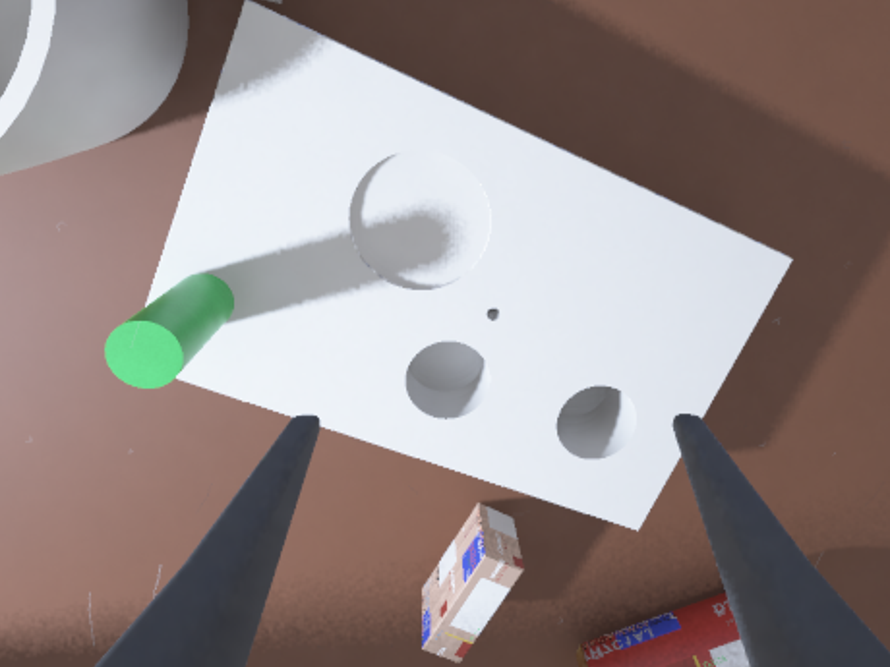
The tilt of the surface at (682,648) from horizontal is 76°.
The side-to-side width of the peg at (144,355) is 20 millimetres.
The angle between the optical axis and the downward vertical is 20°.
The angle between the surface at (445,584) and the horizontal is 90°.
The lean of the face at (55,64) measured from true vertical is 0°.
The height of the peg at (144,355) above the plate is 52 millimetres.
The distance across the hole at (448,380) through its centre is 33 millimetres.
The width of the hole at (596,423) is 34 millimetres.
